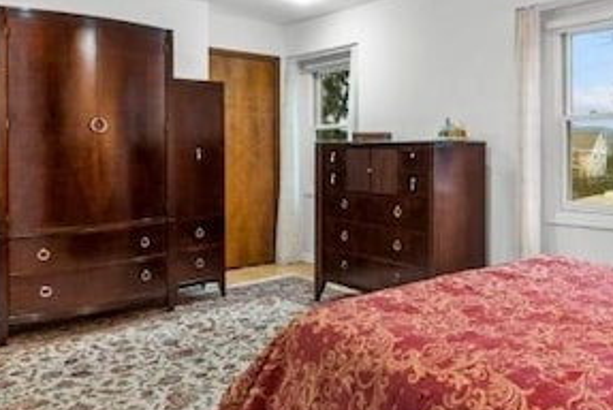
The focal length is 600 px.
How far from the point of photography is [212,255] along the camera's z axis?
4.84 meters

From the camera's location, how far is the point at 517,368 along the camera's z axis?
137cm

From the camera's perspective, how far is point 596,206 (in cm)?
355

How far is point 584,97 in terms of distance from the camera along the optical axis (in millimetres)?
3613

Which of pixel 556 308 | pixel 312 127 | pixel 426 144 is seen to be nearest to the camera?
pixel 556 308

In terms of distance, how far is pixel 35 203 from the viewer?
4.03 metres

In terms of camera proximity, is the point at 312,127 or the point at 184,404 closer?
the point at 184,404

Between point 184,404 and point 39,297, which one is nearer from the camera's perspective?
point 184,404

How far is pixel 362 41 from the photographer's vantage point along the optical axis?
201 inches

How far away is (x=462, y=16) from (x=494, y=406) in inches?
137

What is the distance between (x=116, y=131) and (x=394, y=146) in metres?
1.82

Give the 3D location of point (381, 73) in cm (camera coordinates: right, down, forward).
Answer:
(65, -111, 492)

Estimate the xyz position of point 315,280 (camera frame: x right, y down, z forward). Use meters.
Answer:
(0.11, 0.57, 4.86)

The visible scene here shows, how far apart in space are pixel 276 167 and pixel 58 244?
242 cm

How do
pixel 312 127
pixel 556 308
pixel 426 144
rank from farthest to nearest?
pixel 312 127 → pixel 426 144 → pixel 556 308

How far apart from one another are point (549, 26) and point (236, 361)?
2812mm

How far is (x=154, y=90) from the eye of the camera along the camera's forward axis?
4.30m

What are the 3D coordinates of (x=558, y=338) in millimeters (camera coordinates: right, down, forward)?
(686, 360, 1567)

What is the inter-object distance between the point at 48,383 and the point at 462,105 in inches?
117

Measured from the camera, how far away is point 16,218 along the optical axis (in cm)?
399

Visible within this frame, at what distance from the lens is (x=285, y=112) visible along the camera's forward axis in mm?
6062

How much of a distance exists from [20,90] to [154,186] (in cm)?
99
